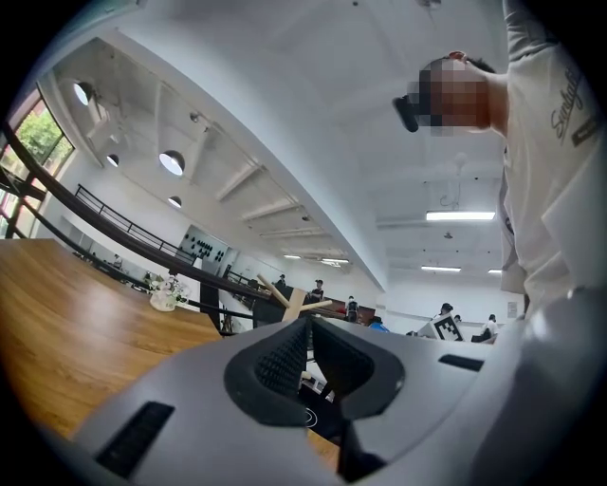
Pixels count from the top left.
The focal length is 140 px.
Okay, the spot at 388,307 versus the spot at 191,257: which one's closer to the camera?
The spot at 388,307
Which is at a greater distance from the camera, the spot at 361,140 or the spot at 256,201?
The spot at 256,201
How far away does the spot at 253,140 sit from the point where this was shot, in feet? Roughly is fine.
Roughly 4 ft
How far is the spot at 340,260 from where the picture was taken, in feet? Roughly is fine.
Roughly 19 ft
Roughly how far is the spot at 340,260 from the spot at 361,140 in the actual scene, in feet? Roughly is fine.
Roughly 14 ft
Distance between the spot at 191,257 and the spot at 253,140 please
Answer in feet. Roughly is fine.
Roughly 23 ft
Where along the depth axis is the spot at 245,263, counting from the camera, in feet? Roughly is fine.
Roughly 22 ft
